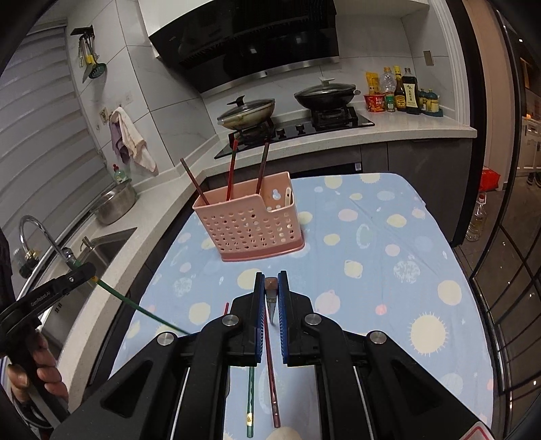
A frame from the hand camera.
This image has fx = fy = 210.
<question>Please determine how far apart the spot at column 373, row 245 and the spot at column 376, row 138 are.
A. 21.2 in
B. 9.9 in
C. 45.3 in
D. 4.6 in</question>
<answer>A. 21.2 in</answer>
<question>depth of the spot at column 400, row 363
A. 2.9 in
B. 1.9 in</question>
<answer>B. 1.9 in</answer>
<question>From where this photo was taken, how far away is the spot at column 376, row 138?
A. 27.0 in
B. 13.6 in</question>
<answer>A. 27.0 in</answer>
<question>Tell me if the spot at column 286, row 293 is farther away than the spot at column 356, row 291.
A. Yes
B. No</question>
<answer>B. No</answer>
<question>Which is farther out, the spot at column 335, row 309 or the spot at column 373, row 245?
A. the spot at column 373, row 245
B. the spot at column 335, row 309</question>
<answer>A. the spot at column 373, row 245</answer>
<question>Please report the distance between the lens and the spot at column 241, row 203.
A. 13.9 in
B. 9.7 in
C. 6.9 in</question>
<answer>A. 13.9 in</answer>
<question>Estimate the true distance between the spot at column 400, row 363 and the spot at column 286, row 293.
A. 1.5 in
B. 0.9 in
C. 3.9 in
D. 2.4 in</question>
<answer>D. 2.4 in</answer>
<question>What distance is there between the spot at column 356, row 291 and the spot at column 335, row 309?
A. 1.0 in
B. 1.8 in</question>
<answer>B. 1.8 in</answer>
